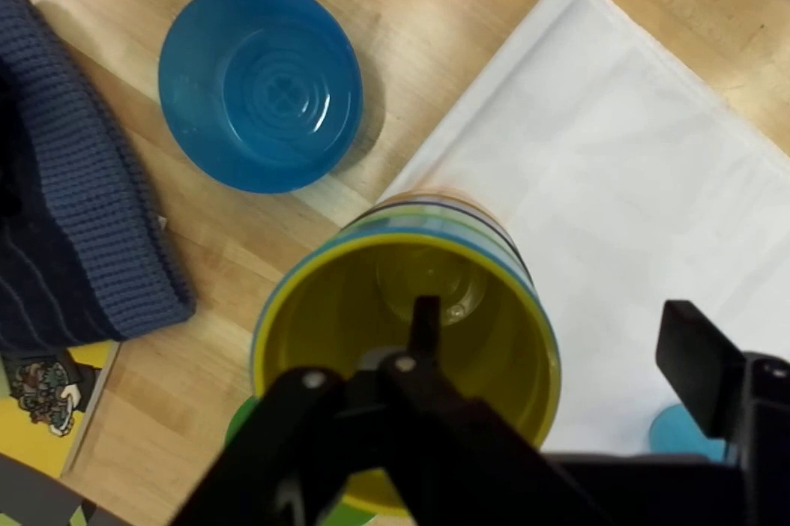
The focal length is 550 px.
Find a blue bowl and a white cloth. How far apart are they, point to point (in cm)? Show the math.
Blue bowl: pixel (261, 79), depth ≈ 36.5 cm
White cloth: pixel (656, 207), depth ≈ 37.5 cm
Difference in the image plane ≈ 28.0 cm
Depth difference = 37.5 − 36.5 = 1.0 cm
Total distance = √(difference in the image plane² + depth difference²) = √(28.0² + 1.0²) = 28.0 cm
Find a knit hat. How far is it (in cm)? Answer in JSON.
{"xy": [81, 282], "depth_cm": 36.8}
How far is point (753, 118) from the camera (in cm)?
36.1
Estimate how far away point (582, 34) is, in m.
0.348
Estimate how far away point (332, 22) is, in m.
0.330
